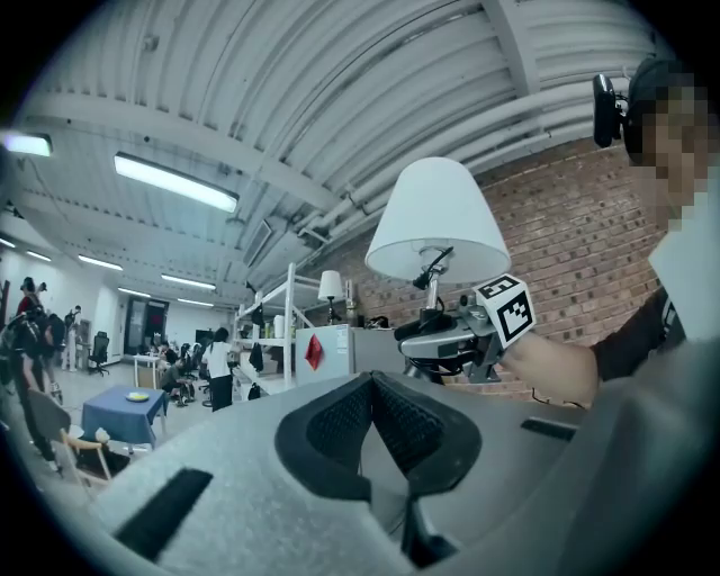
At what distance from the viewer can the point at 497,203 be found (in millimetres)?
900

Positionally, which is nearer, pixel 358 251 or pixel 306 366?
pixel 306 366

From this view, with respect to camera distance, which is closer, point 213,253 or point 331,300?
point 331,300

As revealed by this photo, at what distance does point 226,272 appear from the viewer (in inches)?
126.51

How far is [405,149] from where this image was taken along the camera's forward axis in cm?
115.9

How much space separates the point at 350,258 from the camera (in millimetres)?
1793

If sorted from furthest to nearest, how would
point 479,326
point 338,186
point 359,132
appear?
point 338,186 → point 359,132 → point 479,326

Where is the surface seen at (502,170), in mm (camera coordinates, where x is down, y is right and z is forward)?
(-859, 981, 880)

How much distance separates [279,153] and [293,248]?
1096mm

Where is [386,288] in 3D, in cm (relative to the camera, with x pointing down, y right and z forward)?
(-0.4, 16.8, 140.2)

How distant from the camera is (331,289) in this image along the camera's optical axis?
1022 millimetres

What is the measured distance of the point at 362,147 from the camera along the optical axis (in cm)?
117.5

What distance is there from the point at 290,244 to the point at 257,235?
446 millimetres

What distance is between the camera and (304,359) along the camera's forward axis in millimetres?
955

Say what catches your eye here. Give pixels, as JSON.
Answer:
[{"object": "lamp", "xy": [435, 219]}]

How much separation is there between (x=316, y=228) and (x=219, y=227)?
1.56 metres

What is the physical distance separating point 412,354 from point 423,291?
40.20 inches

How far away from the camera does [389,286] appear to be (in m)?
1.39
